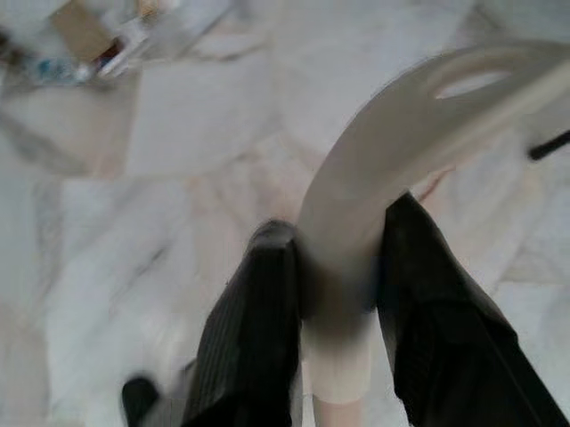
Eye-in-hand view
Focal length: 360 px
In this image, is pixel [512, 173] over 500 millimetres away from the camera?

Yes

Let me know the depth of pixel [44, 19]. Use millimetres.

~902 millimetres

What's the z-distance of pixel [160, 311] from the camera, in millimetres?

~713 millimetres

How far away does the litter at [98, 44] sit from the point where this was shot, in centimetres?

~80.6 centimetres

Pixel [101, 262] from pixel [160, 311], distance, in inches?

~6.6 inches

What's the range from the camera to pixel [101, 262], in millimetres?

~749 millimetres

